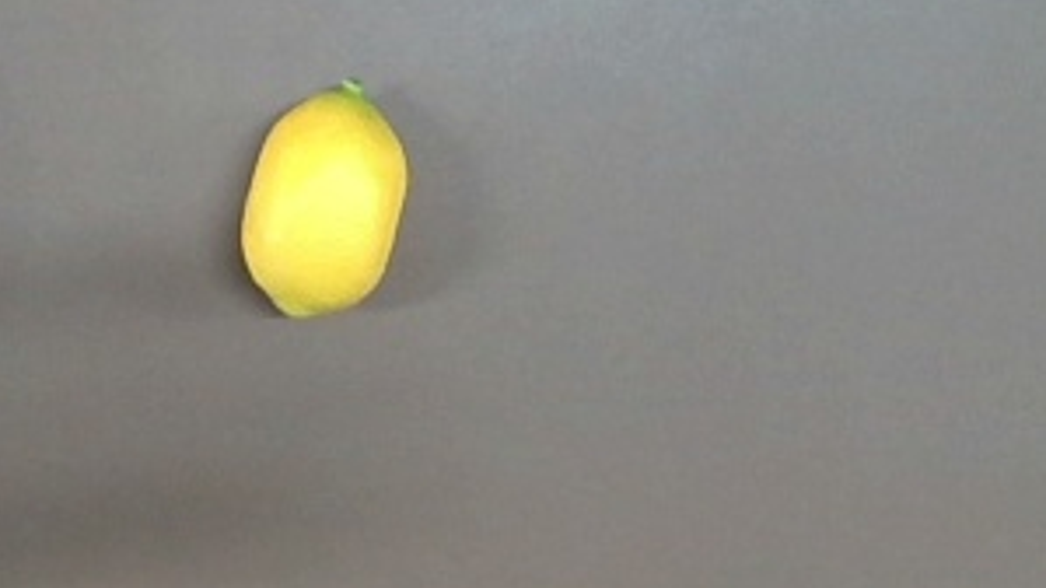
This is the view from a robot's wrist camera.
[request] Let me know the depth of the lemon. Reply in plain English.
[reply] From the look of it, the lemon is 50.5 centimeters from the camera.
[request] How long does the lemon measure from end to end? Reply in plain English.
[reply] The estimated length of the lemon is 9.5 centimeters.
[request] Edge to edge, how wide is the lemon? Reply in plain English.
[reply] Width-wise, the lemon comes in at 5.9 centimeters.
